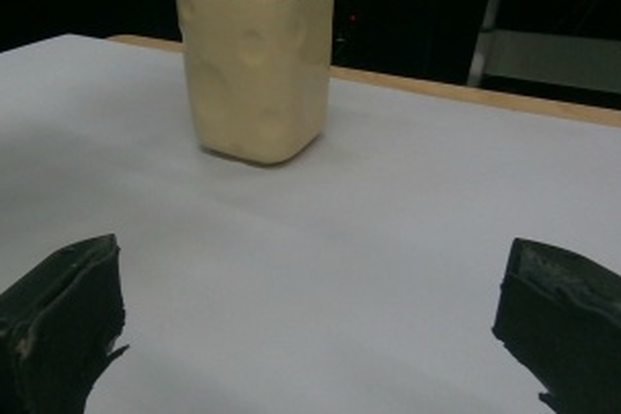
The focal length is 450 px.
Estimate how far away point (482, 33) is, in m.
1.477
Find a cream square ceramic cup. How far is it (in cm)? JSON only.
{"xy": [257, 31], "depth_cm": 25.4}
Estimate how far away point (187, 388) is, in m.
0.176
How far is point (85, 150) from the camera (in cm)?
34.6
